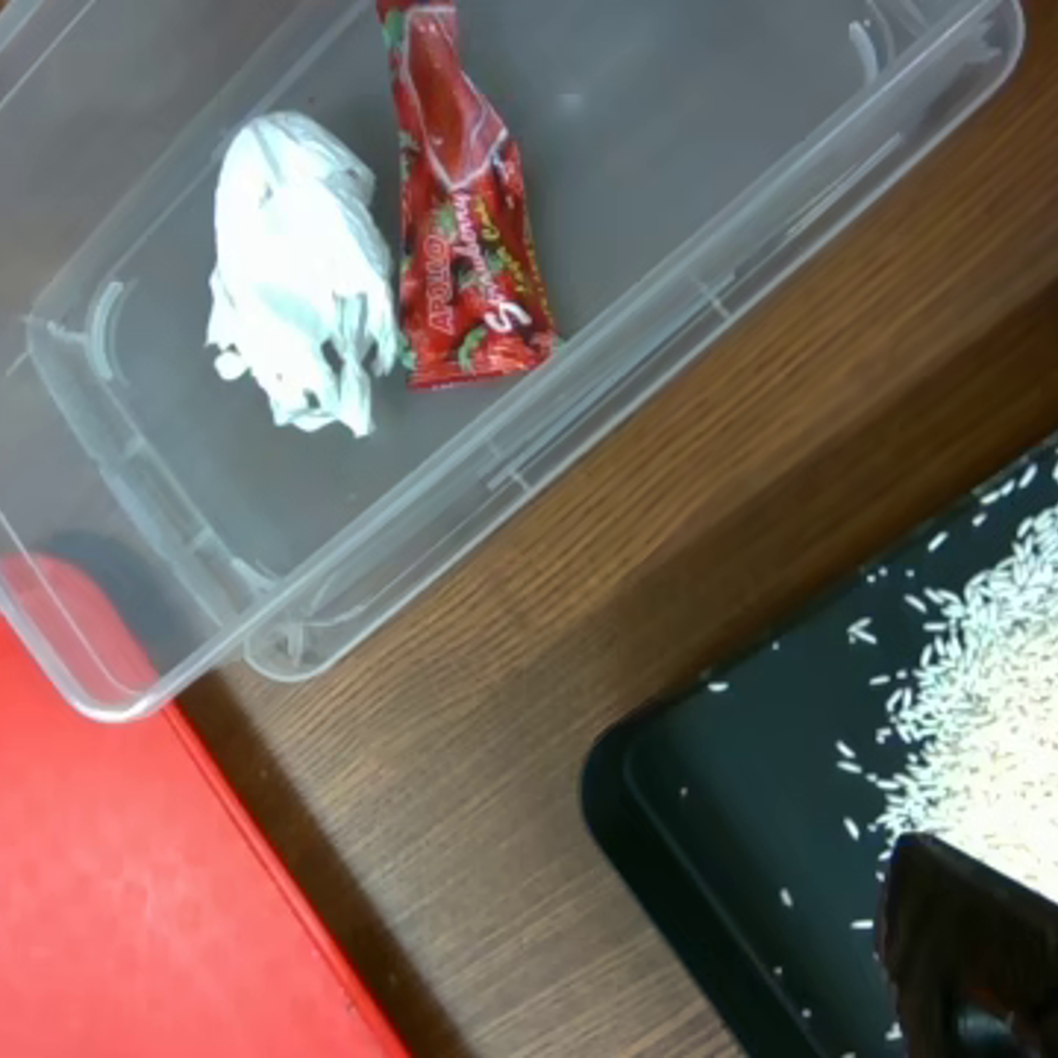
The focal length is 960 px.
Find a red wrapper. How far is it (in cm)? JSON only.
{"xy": [477, 318], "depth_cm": 31.1}
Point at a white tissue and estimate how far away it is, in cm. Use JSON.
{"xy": [301, 274], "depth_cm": 32.0}
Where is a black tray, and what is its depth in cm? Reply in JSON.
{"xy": [718, 792], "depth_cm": 30.5}
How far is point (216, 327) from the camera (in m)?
0.334
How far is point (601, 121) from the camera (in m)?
0.318
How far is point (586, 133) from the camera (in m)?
0.319
